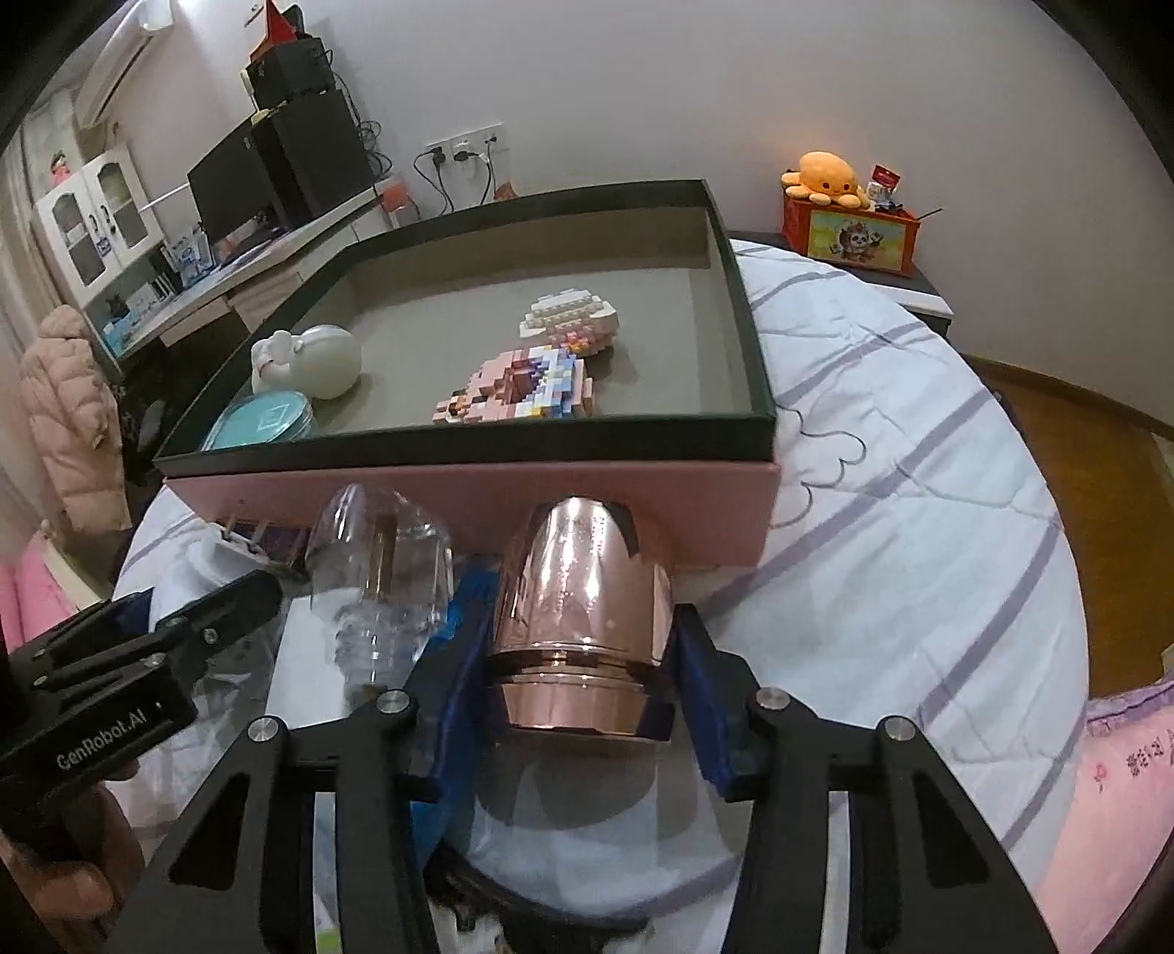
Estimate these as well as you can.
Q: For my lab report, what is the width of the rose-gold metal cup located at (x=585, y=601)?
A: about 4.1 cm
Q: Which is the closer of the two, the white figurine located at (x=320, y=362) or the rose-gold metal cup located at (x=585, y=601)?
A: the rose-gold metal cup
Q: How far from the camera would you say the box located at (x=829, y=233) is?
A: about 78.3 cm
